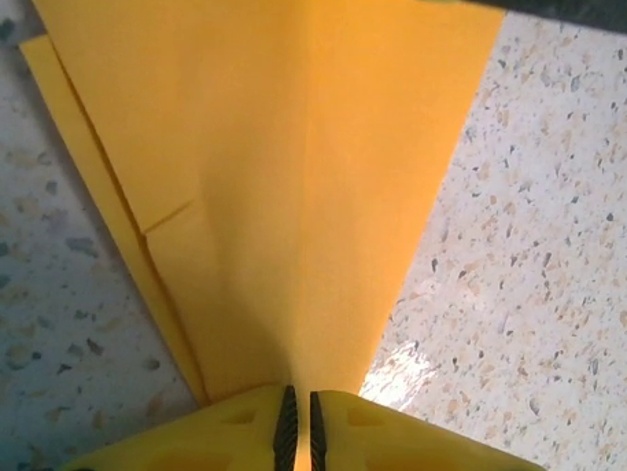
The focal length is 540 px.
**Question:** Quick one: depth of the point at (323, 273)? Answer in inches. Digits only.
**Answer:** 3.7

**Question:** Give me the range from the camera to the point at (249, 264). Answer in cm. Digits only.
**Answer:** 8.4

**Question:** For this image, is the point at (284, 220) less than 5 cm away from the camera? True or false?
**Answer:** false

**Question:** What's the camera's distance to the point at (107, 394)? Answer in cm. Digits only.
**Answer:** 7.7

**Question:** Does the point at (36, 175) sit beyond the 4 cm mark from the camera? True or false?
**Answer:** true

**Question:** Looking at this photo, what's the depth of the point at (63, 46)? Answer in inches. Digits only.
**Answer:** 2.4

